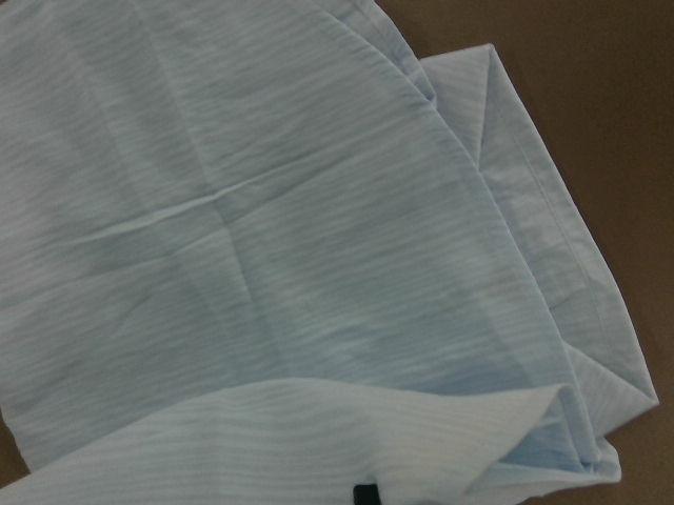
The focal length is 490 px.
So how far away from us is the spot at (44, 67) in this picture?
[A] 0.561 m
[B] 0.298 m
B
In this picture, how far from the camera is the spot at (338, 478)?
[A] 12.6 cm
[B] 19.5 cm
B
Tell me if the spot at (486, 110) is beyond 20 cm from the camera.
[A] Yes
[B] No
A
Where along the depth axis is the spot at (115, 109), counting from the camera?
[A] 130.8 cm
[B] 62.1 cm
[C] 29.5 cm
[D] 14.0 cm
C
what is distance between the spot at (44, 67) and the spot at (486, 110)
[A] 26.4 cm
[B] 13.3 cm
A
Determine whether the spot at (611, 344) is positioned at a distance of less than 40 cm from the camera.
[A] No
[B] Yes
B
